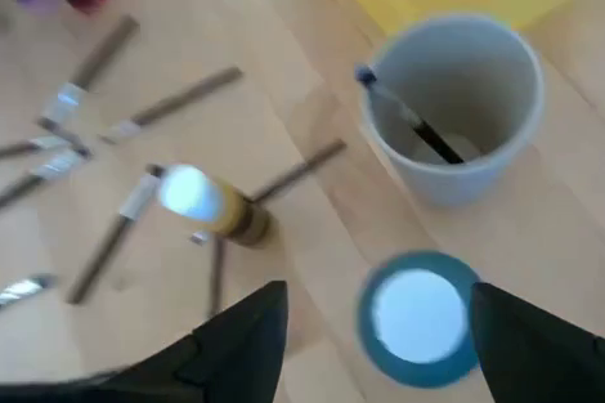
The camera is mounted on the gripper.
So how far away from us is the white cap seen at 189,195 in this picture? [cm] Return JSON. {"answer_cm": 22.3}
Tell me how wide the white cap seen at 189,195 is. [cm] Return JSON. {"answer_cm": 3.5}
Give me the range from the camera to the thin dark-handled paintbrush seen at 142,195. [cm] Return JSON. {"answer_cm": 34.7}
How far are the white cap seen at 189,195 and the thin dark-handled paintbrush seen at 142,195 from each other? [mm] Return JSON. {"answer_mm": 151}
